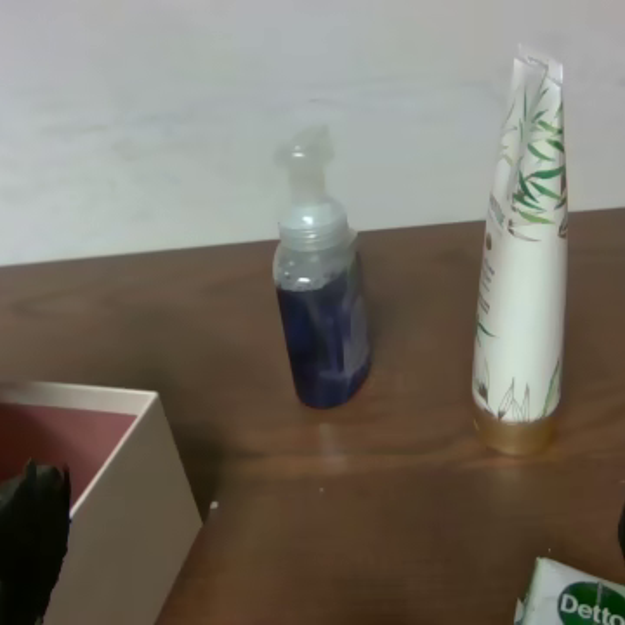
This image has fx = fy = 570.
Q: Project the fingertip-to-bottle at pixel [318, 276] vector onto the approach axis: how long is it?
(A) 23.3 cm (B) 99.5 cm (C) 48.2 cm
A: (A)
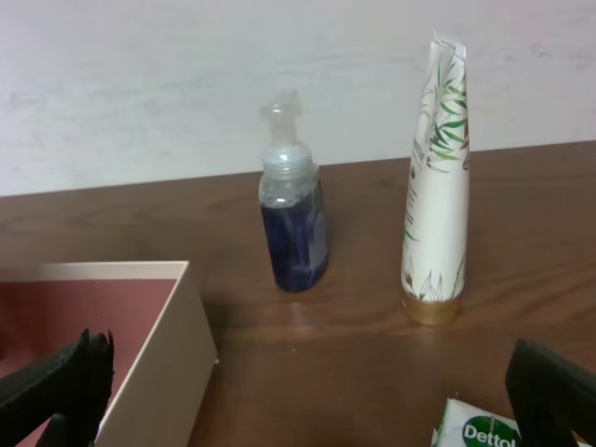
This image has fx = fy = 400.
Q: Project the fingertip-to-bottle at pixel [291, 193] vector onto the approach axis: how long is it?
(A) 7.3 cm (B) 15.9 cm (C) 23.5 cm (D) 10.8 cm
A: (C)
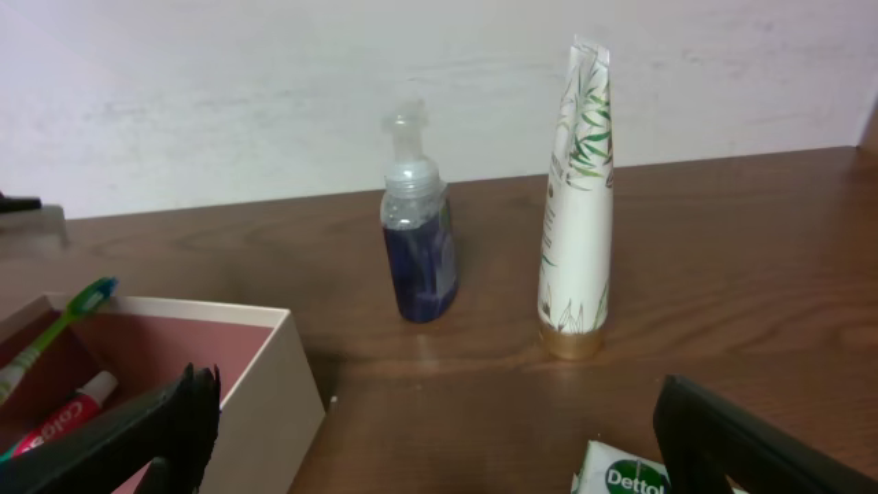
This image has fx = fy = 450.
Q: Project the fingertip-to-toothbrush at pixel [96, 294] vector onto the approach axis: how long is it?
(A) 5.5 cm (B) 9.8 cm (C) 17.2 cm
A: (C)
